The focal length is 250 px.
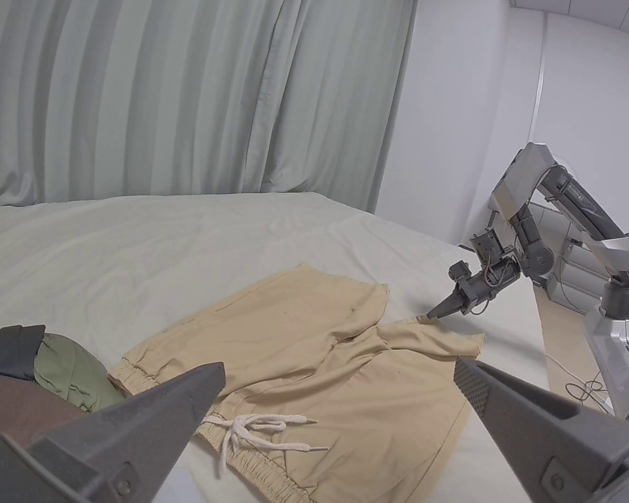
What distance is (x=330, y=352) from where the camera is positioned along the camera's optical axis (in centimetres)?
33.5

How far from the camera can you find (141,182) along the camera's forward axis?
971mm

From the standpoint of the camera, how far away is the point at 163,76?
822 mm

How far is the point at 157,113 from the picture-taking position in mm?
884

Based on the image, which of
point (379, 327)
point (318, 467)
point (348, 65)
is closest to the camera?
point (318, 467)

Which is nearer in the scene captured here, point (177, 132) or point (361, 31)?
point (177, 132)

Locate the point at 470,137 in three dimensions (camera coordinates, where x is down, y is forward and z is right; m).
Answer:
(-0.963, 1.728, 1.309)

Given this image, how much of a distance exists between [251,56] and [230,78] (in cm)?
17.9

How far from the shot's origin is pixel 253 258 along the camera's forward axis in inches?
24.33

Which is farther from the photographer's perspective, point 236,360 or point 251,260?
point 251,260

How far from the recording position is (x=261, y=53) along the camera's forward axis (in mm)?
1071

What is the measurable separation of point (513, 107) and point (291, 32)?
7.440 feet

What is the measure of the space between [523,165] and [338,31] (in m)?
1.60

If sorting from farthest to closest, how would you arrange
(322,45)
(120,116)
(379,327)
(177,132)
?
(322,45) → (177,132) → (120,116) → (379,327)

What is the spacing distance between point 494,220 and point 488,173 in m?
0.48

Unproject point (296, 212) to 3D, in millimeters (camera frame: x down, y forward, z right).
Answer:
(-185, 1151, -87)

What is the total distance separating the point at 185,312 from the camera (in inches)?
15.15

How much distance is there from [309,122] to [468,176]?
1441mm

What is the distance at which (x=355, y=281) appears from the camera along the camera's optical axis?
58.3 centimetres

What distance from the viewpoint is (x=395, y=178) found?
85.66 inches

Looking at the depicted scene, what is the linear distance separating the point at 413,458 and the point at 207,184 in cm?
136.2

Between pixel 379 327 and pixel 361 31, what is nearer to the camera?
pixel 379 327

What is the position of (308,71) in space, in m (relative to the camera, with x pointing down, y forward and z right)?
(-1.088, 1.284, -0.056)
